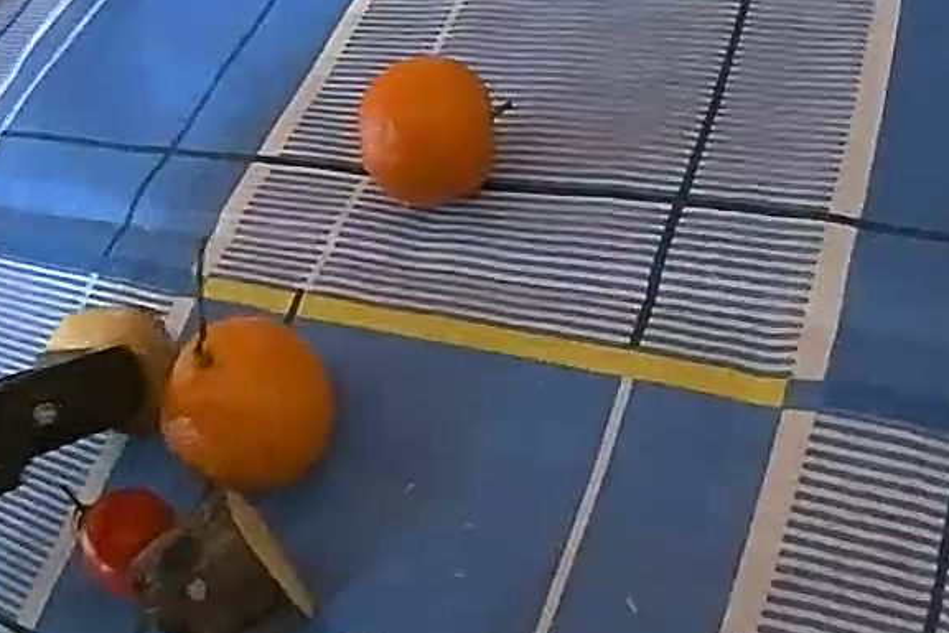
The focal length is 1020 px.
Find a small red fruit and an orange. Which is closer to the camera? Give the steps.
Small red fruit: at (116, 523), depth ≈ 21.6 cm
Orange: at (427, 121), depth ≈ 24.2 cm
Compare the depths: 21.6 < 24.2
Closer to the camera: small red fruit
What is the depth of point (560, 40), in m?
0.284
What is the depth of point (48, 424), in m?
0.205
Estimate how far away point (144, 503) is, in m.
0.221
